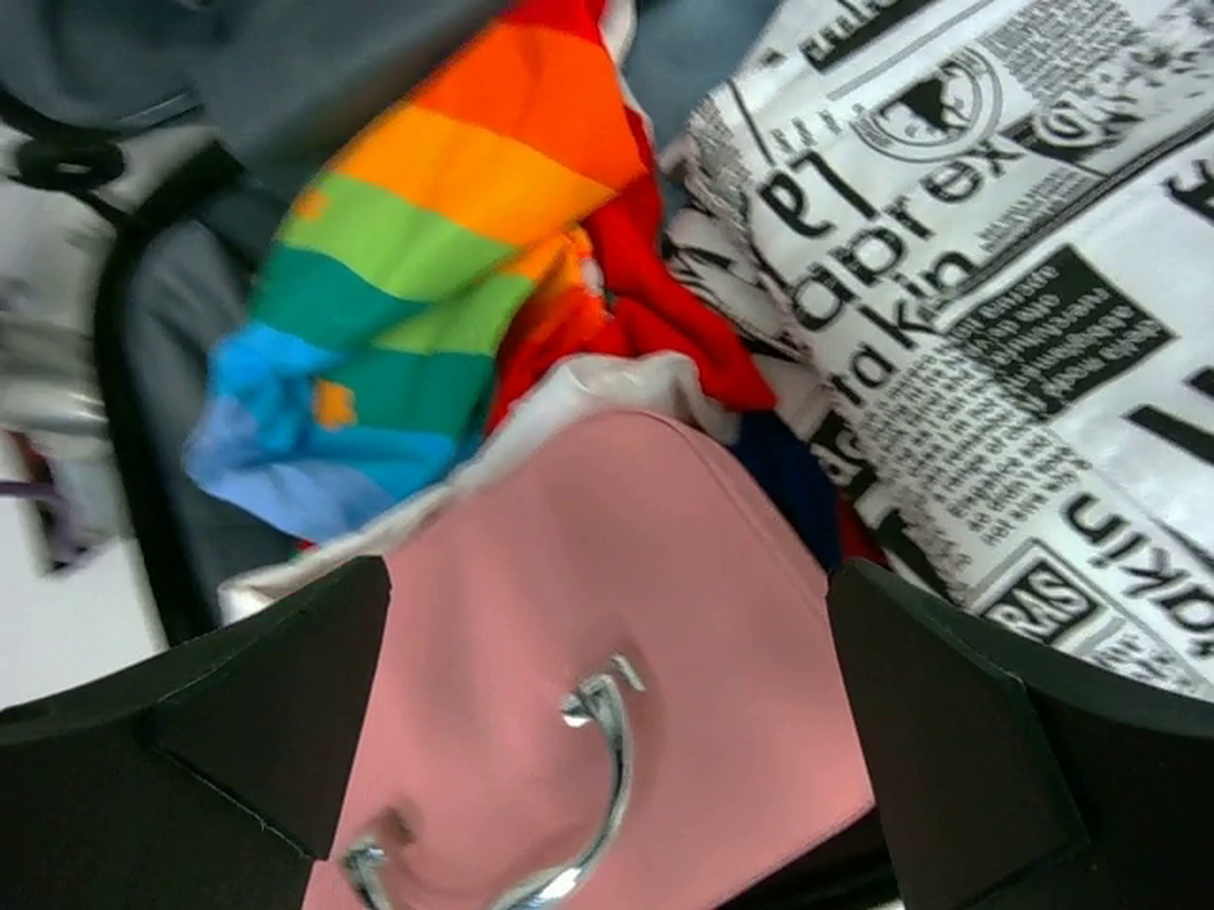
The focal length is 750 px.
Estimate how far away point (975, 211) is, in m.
0.23
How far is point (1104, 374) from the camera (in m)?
0.20
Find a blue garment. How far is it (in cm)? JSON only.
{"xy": [769, 450], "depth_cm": 27.5}
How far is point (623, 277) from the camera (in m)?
0.28
